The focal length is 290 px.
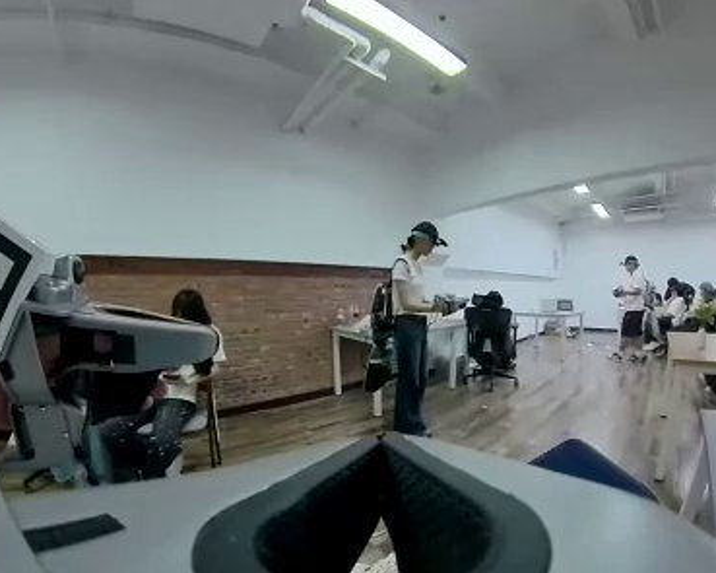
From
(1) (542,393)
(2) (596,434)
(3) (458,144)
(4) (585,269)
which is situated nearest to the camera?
(2) (596,434)

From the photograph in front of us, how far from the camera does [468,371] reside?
3.57 m

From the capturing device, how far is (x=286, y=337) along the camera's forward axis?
2854 mm

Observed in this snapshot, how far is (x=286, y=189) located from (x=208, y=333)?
110.65 inches

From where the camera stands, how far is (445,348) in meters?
3.59

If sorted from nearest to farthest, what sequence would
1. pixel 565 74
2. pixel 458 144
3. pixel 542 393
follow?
pixel 565 74
pixel 542 393
pixel 458 144

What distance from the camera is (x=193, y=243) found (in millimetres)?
2324

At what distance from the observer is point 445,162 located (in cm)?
342.4

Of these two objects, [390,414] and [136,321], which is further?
[390,414]

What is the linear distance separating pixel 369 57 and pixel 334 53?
0.30m

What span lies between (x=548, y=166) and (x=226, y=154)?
3.04 m

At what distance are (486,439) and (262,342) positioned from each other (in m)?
2.13

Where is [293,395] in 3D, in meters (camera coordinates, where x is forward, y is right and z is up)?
(2.876, -0.667, -1.113)

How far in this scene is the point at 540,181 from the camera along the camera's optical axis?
8.142 ft

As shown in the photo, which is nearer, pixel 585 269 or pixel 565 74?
pixel 565 74

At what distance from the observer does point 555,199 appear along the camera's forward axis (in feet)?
15.58

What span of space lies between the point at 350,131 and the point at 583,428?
3749 millimetres

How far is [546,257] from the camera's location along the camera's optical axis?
17.959ft

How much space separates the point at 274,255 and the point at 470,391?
2544 millimetres

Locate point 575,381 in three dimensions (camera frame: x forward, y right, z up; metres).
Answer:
(2.903, 2.624, -1.160)

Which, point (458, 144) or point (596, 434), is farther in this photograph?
point (458, 144)

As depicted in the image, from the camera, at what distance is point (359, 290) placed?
10.940ft

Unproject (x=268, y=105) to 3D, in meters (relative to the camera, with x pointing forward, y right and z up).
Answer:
(2.624, -0.913, 1.801)
